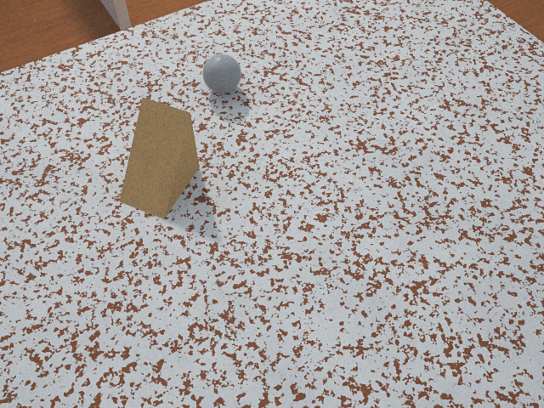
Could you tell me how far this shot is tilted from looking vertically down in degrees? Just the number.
36
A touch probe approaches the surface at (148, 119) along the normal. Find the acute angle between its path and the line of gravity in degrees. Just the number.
48
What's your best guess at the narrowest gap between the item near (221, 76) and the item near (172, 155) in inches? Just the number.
3.6
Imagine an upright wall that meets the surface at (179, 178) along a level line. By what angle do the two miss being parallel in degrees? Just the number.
0
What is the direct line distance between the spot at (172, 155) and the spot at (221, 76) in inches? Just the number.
5.0
